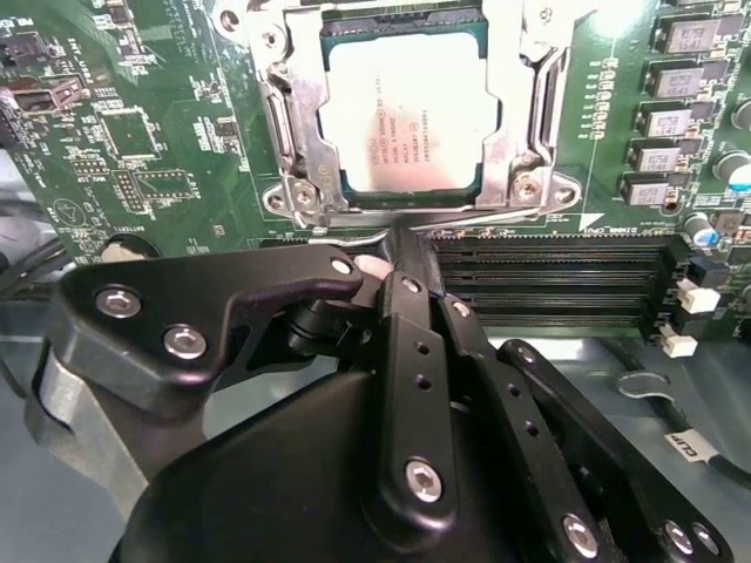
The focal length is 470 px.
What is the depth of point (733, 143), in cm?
12.9
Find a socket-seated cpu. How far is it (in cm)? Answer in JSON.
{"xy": [405, 112], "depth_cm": 12.9}
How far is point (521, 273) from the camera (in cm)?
16.6
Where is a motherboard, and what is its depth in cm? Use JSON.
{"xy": [154, 154], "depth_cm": 15.7}
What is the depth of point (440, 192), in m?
0.144
